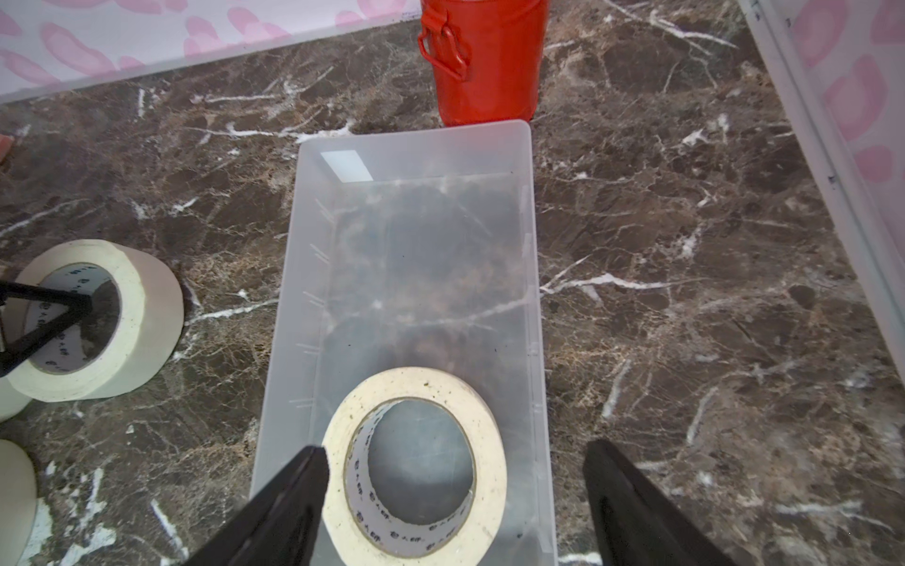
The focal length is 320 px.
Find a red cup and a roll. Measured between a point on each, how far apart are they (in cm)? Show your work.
Red cup: pixel (482, 38), depth ≈ 20.2 cm
Roll: pixel (375, 539), depth ≈ 18.2 cm
Gap in the image plane ≈ 29.0 cm
Depth gap = 20.2 − 18.2 = 2.0 cm
Total distance = √(gap in the image plane² + depth gap²) = √(29.0² + 2.0²) = 29.1 cm
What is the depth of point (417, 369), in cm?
20.3
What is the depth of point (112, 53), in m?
0.385
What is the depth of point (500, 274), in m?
0.253
